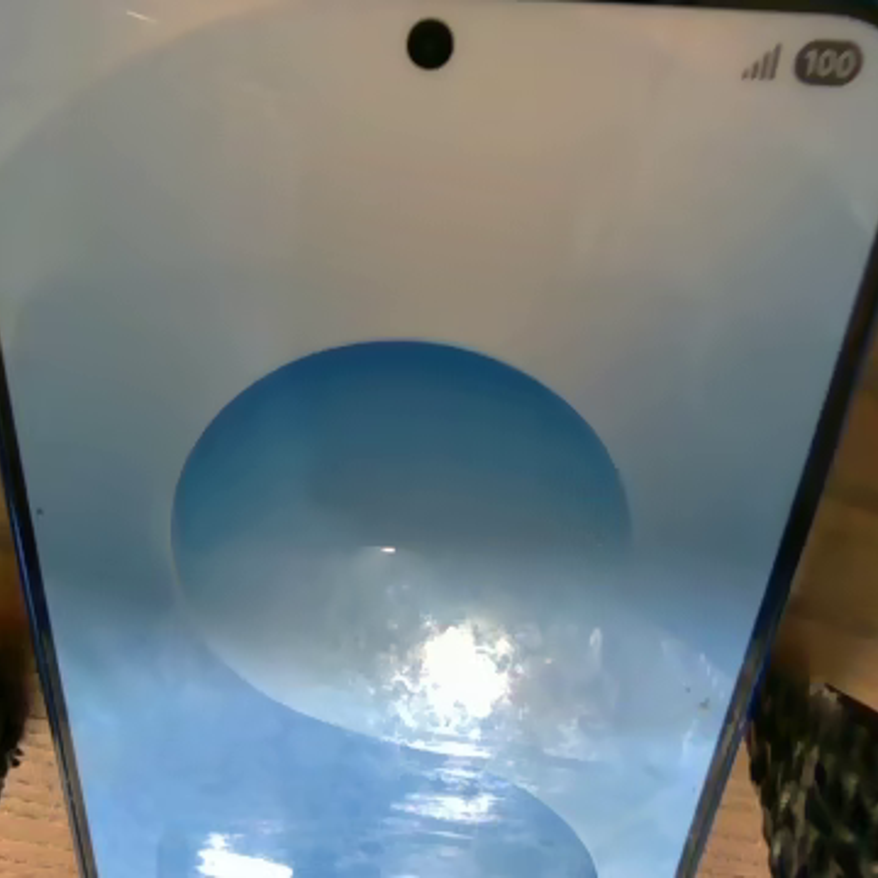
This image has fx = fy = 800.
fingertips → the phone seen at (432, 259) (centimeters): 5.8
